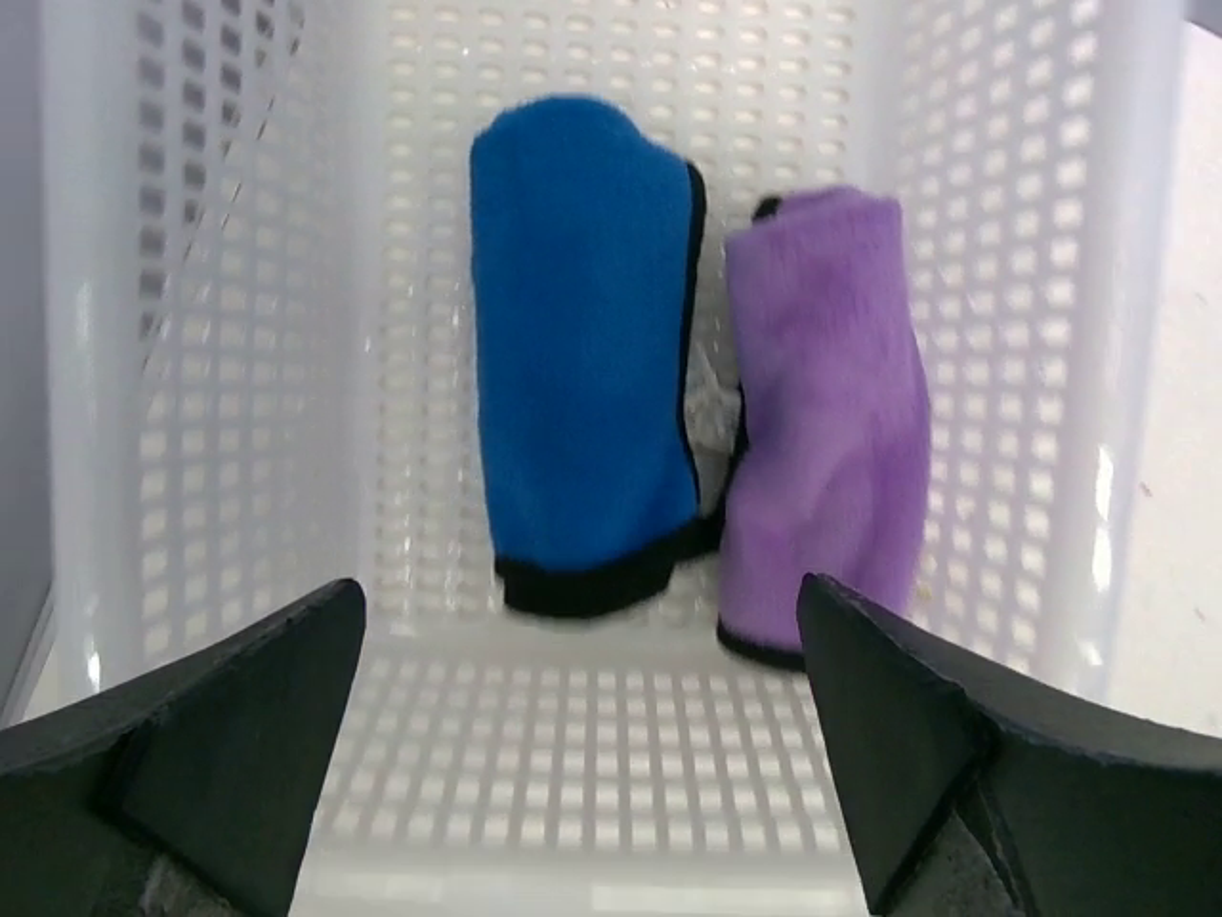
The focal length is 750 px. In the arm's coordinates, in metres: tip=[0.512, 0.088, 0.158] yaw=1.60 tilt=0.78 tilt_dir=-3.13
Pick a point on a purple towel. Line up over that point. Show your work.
Purple towel: at (829, 491)
Spot straight below the gripper: (589, 524)
Offset right in the image ≈ 0.072 m
Offset up in the image ≈ 0.012 m
Image right, in the arm's axes = (cos(yaw), sin(yaw)) = (cos(1.60), sin(1.60)) = (-0.029, 1.000)
Image up, in the arm's axes = (-sin(yaw), cos(yaw)) = (-1.000, -0.029)
Move = offset right · image right + offset up · image up = 0.072 · (-0.029, 1.000) + 0.012 · (-1.000, -0.029) = (-0.014, 0.072) m
New position = tip + move = (0.512, 0.088) + (-0.014, 0.072) = (0.498, 0.160) m
Distance to move = √((-0.014)² + 0.072²) = 0.073 m
Lined up before moving (within 0.02 m)? 0.073 ≥ 0.02, so no
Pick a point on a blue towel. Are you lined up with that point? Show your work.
Blue towel: at (587, 214)
Spot straight below the gripper: (589, 524)
Offset right in the image ≈ 0.000 m
Offset up in the image ≈ 0.094 m
Image right, in the arm's axes = (cos(yaw), sin(yaw)) = (cos(1.60), sin(1.60)) = (-0.029, 1.000)
Image up, in the arm's axes = (-sin(yaw), cos(yaw)) = (-1.000, -0.029)
Move = offset right · image right + offset up · image up = 0.000 · (-0.029, 1.000) + 0.094 · (-1.000, -0.029) = (-0.094, -0.003) m
New position = tip + move = (0.512, 0.088) + (-0.094, -0.003) = (0.418, 0.085) m
Distance to move = √((-0.094)² + (-0.003)²) = 0.094 m
Lined up (within 0.02 m)? 0.094 ≥ 0.02, so no
